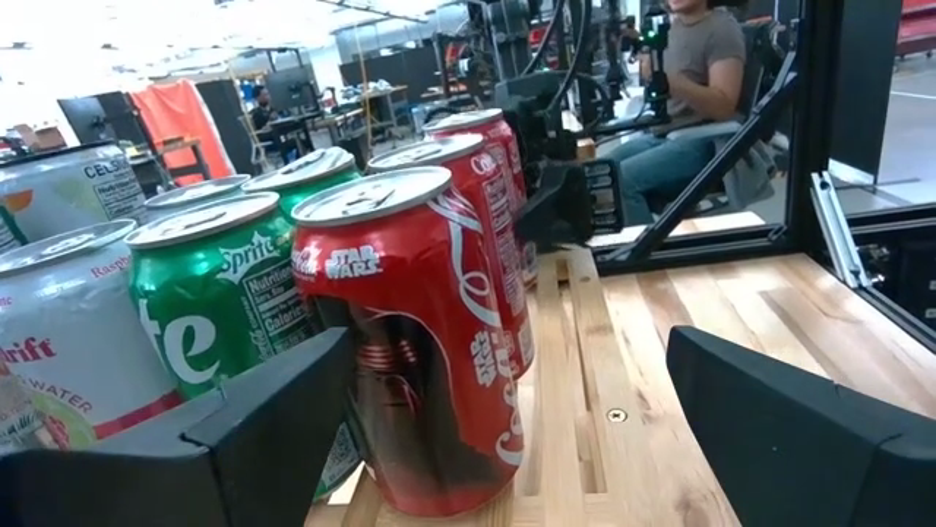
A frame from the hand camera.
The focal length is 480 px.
If a bug swapped left and right in a detector, which object would it wrongly call the right one, the green Sprite can at column 212, row 287 or the red Coca-Cola can at column 391, row 271? -> The green Sprite can.
Should someone who says the green Sprite can at column 212, row 287 appears right of the gripper in the wrist camera view be corrected? -> Yes.
